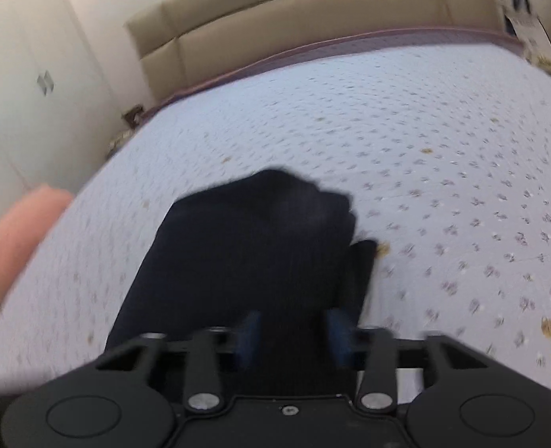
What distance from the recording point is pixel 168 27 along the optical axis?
1.254m

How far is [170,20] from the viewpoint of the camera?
1.227m

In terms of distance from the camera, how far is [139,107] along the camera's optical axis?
172.5 centimetres

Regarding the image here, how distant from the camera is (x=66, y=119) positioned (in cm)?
141.4

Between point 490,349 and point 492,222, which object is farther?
point 492,222

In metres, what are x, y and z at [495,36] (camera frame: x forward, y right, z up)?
(0.934, 1.051, 0.964)

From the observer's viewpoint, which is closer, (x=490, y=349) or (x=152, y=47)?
(x=490, y=349)

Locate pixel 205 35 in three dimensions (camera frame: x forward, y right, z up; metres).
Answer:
(1.267, -0.371, 0.970)

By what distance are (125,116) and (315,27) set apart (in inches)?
53.75

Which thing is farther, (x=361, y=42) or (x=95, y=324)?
(x=361, y=42)

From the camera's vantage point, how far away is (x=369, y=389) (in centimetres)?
5.7

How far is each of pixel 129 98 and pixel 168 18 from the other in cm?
70.3

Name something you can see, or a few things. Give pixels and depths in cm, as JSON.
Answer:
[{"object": "headboard", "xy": [308, 18], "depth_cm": 115.1}]

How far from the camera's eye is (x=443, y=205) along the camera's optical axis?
400mm

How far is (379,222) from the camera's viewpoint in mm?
418

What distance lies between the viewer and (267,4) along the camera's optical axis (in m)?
1.140

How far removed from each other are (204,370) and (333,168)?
20.80 inches

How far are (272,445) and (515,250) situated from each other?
40.6 cm
